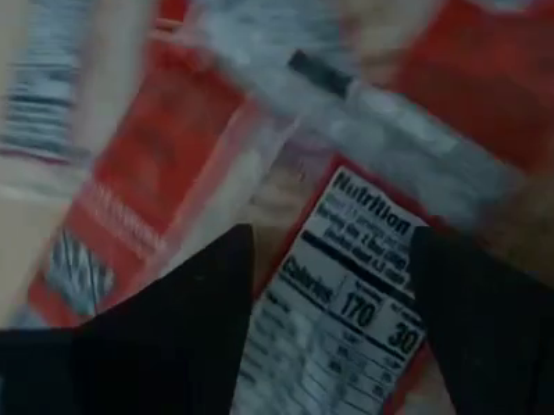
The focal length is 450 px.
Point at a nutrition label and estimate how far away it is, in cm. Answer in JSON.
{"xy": [336, 332], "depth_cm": 10.4}
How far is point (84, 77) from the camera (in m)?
0.145
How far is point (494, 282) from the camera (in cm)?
7.3
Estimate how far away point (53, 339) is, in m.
0.035
